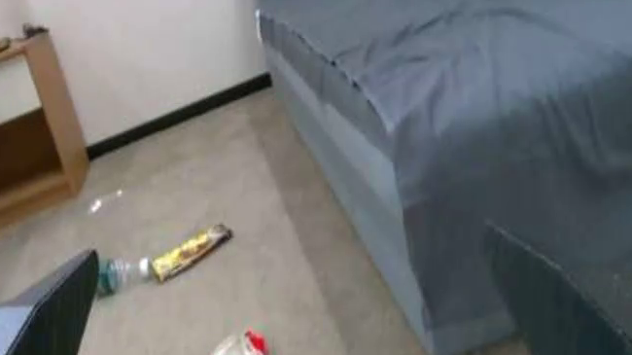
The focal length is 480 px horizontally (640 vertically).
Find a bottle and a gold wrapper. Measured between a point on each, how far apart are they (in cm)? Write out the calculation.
Bottle: at (115, 272), depth ~ 116.5 cm
Gold wrapper: at (173, 263), depth ~ 115.8 cm
Offset across the image ~ 14.4 cm
Depth offset = 116.5 - 115.8 = 0.7 cm
Straight-line distance = sqrt(offset across the image**2 + depth offset**2) = sqrt(14.4**2 + 0.7**2) = 14.4 cm
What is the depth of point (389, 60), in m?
0.754
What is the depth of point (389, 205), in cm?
66.4
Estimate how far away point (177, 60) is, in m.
2.012
